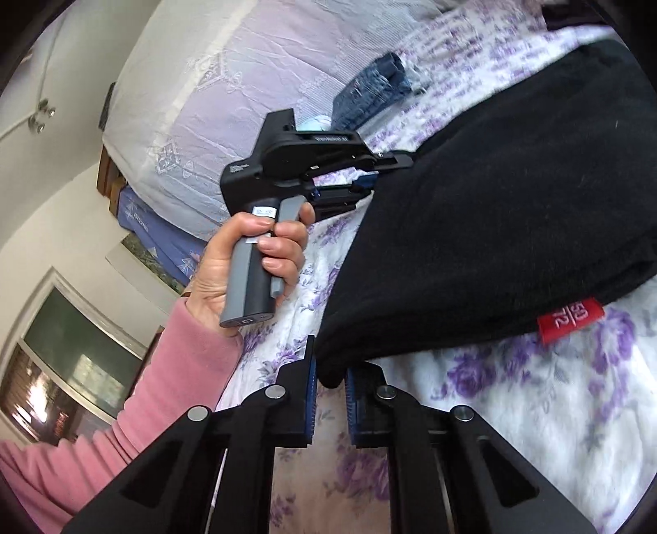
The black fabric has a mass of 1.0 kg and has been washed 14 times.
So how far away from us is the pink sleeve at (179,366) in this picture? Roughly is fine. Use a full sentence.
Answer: Relative to the camera, the pink sleeve at (179,366) sits at a depth of 21 centimetres.
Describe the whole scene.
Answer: A hand in a pink sleeve holds a black and grey gripper device that is pinching a piece of black fabric with a red tag. The fabric lies over a bed with a white and purple floral sheet, with a folded denim item nearby. Another pair of black gripper jaws reaches in from the bottom, and a white wall and a framed window-like panel are at the left.
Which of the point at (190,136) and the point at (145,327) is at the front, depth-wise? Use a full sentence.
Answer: Of the point at (190,136) and the point at (145,327), the one in front from the camera's view is the point at (190,136).
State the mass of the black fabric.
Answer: 1.0 kg
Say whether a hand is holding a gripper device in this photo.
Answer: Yes, it is.
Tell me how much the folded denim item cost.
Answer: Can't tell from the photo.
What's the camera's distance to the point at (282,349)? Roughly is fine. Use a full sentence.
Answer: The camera sees the point at (282,349) at a depth of 21 centimetres.
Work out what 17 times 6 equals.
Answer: 102
